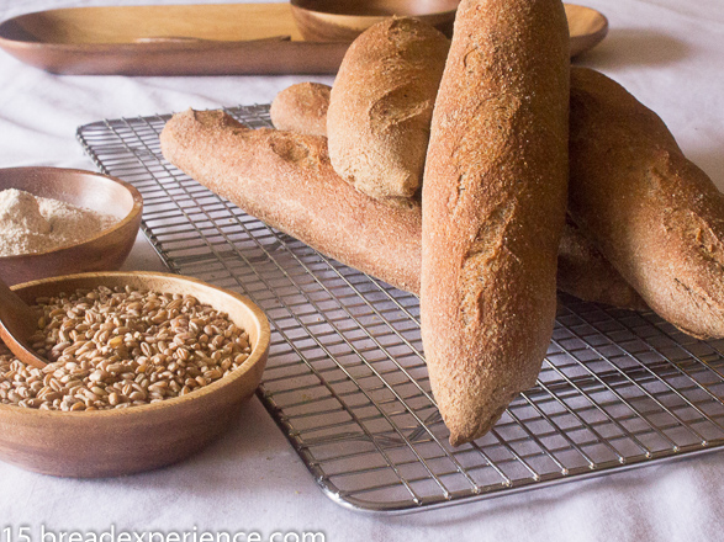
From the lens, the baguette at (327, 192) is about 742 millimetres away.
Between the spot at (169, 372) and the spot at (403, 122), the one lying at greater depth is the spot at (403, 122).
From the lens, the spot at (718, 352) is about 662 millimetres away.
